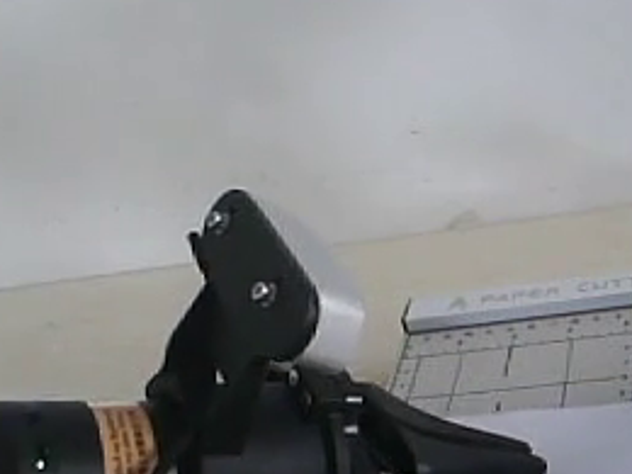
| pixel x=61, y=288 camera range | 83.0 cm |
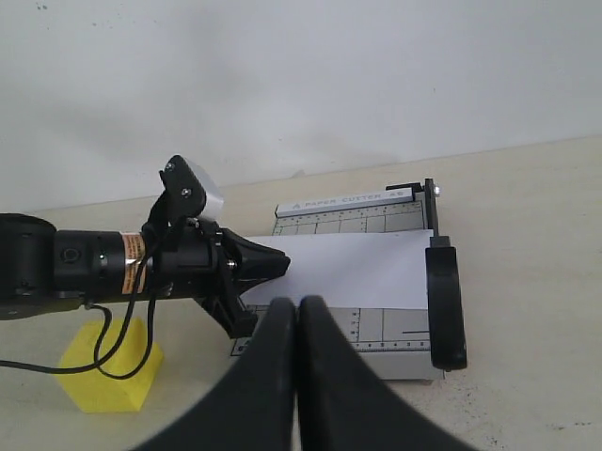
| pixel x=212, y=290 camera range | 38.0 cm |
